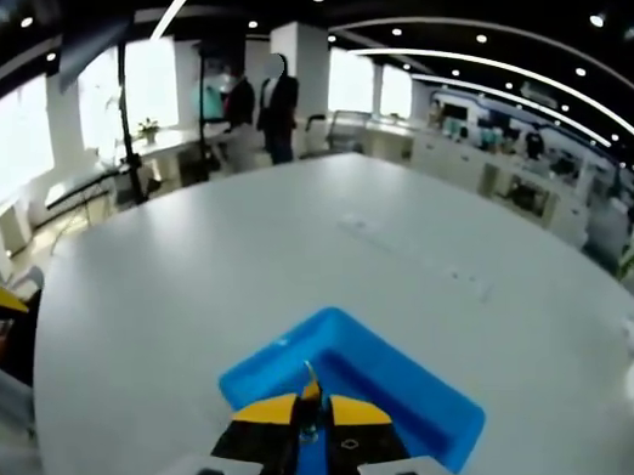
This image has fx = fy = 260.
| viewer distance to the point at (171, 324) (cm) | 25 |
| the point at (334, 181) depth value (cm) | 72 |
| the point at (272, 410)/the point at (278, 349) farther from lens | point at (278, 349) |
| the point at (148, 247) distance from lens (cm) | 40 |
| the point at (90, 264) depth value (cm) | 35 |
